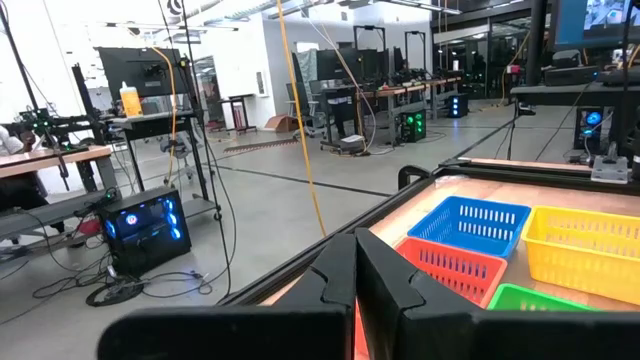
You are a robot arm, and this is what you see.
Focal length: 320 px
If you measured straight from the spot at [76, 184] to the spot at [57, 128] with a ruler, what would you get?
about 0.86 m

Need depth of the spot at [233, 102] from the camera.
about 6.04 m

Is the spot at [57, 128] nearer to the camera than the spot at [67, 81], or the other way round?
the spot at [57, 128]

